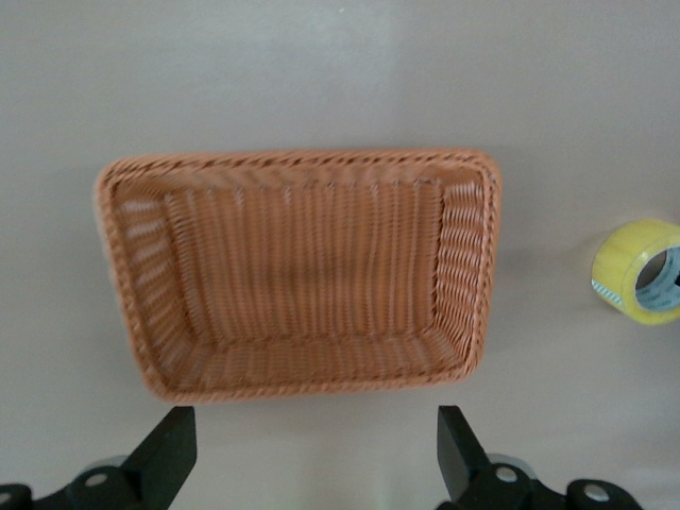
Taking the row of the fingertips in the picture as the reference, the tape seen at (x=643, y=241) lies above it.
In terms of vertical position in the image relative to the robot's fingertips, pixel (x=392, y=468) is further down.
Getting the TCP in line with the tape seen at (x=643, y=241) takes 32.8 cm to the right and 5.7 cm up.
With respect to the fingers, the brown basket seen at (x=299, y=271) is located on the left.
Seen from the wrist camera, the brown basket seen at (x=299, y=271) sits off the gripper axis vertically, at 2.6 cm up.
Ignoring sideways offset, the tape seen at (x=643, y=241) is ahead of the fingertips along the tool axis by 27.5 cm.
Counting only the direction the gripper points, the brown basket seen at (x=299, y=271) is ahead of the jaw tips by 27.0 cm.
